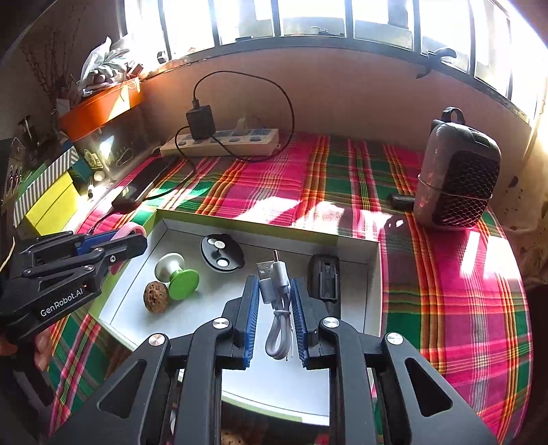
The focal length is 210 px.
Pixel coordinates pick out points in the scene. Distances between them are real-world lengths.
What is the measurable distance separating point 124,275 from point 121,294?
0.88 inches

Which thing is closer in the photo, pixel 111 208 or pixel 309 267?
pixel 309 267

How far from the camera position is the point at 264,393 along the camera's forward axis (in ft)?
0.400

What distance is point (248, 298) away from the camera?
9.3 centimetres

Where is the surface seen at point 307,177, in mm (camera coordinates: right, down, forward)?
(52, -78, 302)

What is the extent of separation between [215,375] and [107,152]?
1.824ft

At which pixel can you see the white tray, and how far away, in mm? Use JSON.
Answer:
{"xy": [373, 273], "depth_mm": 165}

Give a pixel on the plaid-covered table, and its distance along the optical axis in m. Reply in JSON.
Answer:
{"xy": [445, 308], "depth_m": 0.144}

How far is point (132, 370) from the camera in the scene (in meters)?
0.046

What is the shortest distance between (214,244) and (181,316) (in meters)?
0.076

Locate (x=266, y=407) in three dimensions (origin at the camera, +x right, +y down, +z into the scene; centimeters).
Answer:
(-0.4, 12.8, 11.1)

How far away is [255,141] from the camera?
34.7 cm

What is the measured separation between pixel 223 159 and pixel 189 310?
0.280 metres

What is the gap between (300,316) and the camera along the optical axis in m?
0.080

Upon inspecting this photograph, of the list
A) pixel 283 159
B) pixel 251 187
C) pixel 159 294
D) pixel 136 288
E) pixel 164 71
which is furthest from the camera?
pixel 164 71

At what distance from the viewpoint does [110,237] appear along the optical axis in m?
0.142

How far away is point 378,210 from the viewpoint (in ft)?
0.796

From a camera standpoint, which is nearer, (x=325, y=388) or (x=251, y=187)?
(x=325, y=388)

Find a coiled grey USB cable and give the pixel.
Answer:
[278,308]

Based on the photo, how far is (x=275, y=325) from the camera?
112mm
